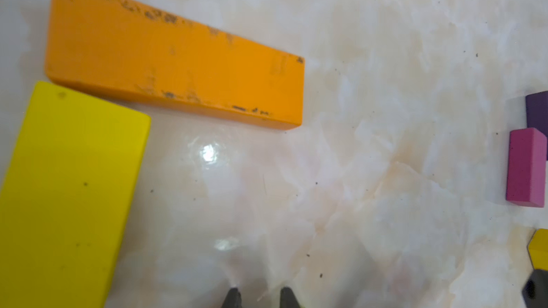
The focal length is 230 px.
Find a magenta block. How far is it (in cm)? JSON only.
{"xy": [527, 157], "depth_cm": 19.6}
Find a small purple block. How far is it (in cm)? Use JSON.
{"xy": [536, 111], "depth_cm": 21.9}
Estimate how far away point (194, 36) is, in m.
0.081
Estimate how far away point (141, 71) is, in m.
0.074
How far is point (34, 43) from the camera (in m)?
0.074
